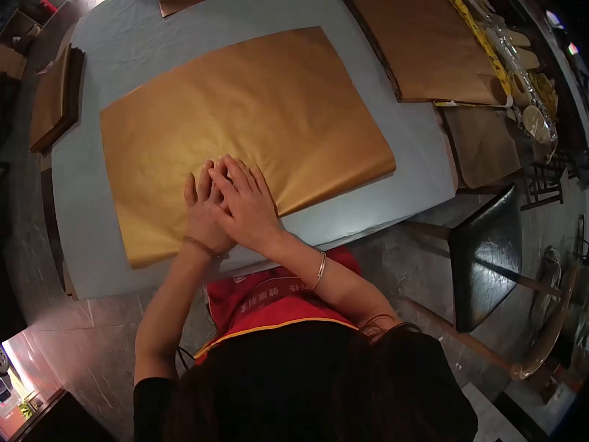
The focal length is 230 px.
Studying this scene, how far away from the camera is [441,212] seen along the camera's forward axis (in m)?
0.95

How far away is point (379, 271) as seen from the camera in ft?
3.11

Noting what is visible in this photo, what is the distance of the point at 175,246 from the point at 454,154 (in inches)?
23.12

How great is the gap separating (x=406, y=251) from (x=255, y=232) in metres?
0.83

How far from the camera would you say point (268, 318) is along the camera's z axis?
25.6 cm

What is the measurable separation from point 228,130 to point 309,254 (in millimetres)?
239

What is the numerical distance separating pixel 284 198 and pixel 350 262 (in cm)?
21.8

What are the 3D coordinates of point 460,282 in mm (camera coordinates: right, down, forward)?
(495, 179, 519)

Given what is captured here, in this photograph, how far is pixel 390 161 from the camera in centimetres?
34.5

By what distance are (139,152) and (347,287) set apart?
419 mm

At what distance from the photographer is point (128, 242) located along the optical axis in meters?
0.32

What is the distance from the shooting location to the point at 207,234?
1.068ft

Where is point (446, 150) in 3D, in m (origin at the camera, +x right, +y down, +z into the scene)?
(0.331, -0.151, 0.392)

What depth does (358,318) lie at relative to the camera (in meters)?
0.29

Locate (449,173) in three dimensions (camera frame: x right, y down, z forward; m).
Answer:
(0.339, -0.102, 0.400)

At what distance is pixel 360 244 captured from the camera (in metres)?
0.94

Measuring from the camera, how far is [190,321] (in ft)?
2.89
